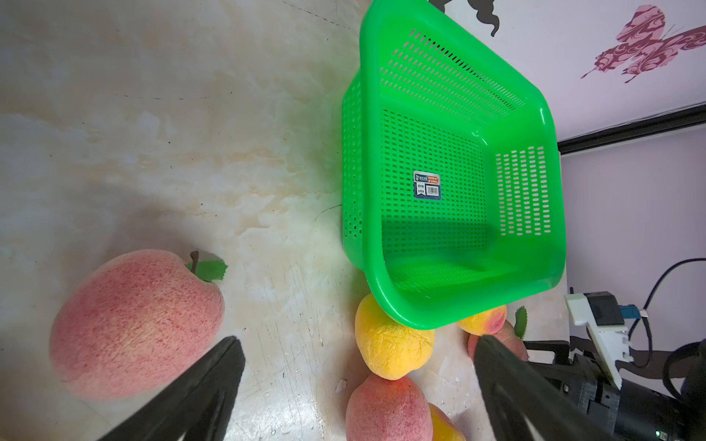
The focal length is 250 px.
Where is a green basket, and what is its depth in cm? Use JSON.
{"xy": [457, 247], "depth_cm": 36.8}
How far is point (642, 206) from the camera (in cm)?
60.1
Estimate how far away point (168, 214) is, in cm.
18.1
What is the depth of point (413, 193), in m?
0.32
